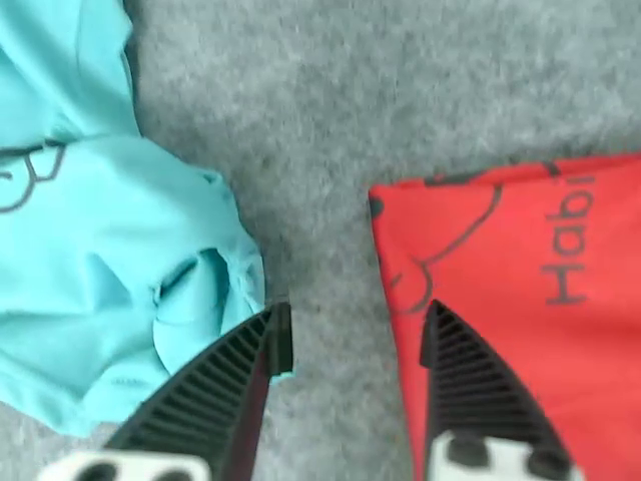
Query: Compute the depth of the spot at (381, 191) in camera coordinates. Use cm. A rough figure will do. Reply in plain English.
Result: The camera is separated from the spot at (381, 191) by 20 cm.
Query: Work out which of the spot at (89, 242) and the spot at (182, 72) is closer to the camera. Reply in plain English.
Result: In the depth comparison of the spot at (89, 242) and the spot at (182, 72), the closer one is the spot at (89, 242).
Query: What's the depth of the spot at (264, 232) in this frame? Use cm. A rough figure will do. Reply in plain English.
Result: Measured from the camera, the spot at (264, 232) is 20 cm away.
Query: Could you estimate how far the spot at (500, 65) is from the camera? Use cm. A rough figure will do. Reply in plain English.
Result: The spot at (500, 65) has a depth from the camera of 20 cm.
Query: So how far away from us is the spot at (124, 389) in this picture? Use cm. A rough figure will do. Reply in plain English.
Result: Measured from the camera, the spot at (124, 389) is 19 cm away.
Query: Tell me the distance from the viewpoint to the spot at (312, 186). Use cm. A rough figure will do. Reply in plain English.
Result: The depth at the spot at (312, 186) is 20 cm.
